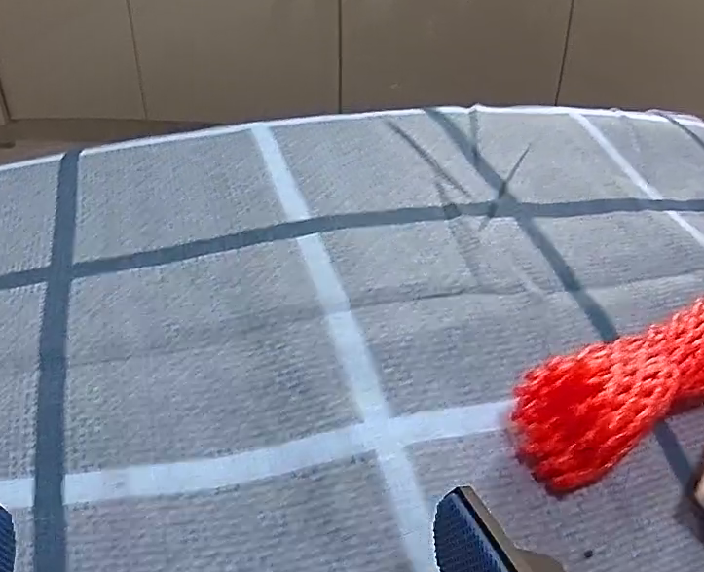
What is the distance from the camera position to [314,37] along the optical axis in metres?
1.096

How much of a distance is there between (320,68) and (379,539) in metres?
1.103

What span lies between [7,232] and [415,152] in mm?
211

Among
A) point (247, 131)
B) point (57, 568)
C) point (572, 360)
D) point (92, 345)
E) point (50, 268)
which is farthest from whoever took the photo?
point (247, 131)

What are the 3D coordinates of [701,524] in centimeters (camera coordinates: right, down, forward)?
(12.3, 7.4, 16.7)

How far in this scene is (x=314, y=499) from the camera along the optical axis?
0.543 feet

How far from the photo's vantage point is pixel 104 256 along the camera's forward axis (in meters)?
0.243

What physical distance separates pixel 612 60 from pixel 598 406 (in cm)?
107.5

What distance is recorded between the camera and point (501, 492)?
0.561ft

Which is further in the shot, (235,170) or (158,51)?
(158,51)

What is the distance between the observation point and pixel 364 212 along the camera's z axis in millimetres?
270

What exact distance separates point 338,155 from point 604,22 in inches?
36.93

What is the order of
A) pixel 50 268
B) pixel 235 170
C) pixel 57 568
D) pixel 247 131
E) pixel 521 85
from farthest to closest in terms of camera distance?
1. pixel 521 85
2. pixel 247 131
3. pixel 235 170
4. pixel 50 268
5. pixel 57 568

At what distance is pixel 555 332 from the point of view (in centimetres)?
22.4

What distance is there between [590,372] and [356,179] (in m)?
0.160

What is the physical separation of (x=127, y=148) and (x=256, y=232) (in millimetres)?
112

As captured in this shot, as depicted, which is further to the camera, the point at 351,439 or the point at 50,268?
the point at 50,268

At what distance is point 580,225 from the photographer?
28.3 centimetres

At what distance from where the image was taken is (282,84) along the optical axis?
3.841 ft

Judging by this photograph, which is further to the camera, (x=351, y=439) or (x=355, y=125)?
(x=355, y=125)

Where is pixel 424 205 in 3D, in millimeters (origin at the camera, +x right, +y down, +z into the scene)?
(34, -37, 277)

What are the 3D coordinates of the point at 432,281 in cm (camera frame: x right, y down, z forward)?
(3.2, -0.2, 23.7)

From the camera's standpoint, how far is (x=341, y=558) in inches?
6.01
